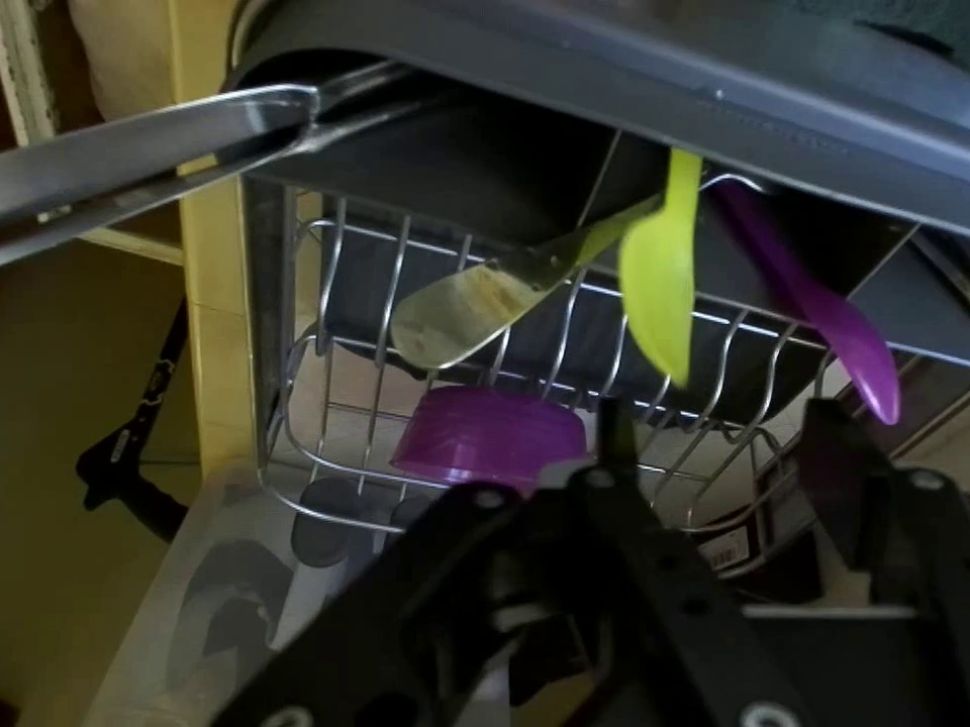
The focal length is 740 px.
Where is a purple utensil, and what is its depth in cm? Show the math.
Position in the image: (822, 308)
Edges: (713, 186), (901, 401)
Apparent size = √((901 - 713)² + (401 - 186)²) = 286 px
True size ≈ 9.7 cm
Distance from the camera = focal length × true size / apparent size = 740 × 9.7 / 286 = 25.1 cm
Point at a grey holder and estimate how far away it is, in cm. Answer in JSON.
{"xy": [696, 107], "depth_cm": 20.8}
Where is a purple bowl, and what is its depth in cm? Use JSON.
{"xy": [488, 434], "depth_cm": 39.7}
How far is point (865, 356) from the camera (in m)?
0.231
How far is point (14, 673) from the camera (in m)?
0.959
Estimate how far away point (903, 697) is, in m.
0.082
